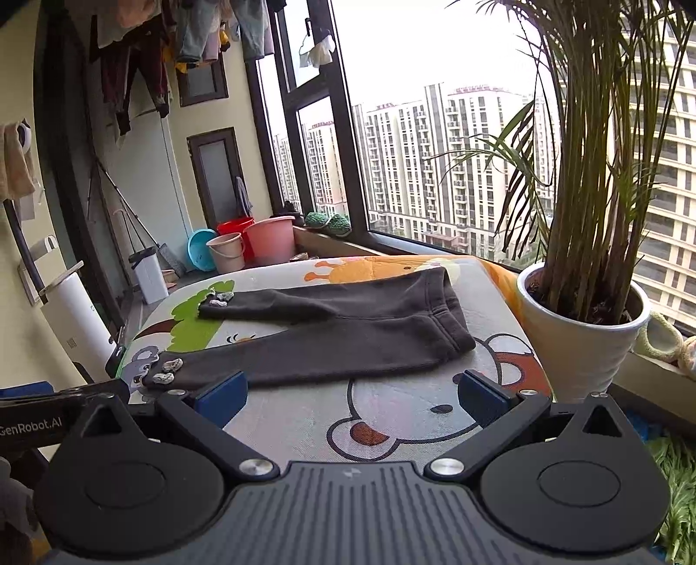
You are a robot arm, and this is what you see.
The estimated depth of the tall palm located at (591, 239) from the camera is 493 millimetres.
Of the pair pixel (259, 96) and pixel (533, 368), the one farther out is pixel (259, 96).
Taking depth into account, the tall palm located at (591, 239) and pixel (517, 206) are 253 millimetres apart.
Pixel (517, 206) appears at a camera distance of 714 millimetres.
